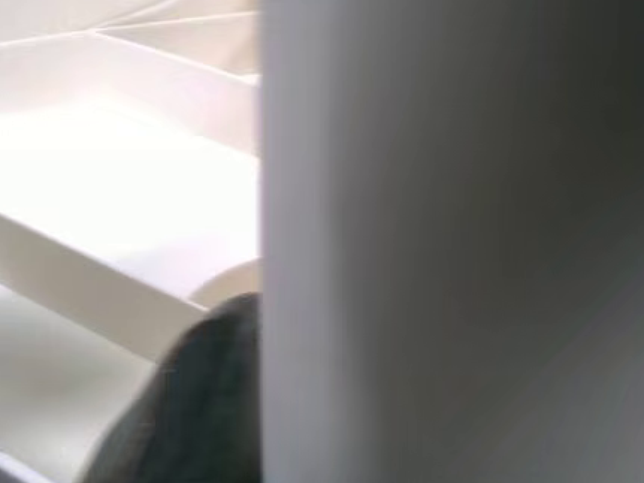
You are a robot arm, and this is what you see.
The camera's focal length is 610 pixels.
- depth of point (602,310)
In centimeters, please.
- approximately 5.3 cm
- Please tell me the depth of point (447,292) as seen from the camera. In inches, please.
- approximately 2.2 in
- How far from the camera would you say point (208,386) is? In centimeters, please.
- approximately 6.5 cm
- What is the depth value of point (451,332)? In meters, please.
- approximately 0.056 m
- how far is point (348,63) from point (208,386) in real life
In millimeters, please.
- approximately 37 mm
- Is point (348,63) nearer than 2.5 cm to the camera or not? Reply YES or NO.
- NO
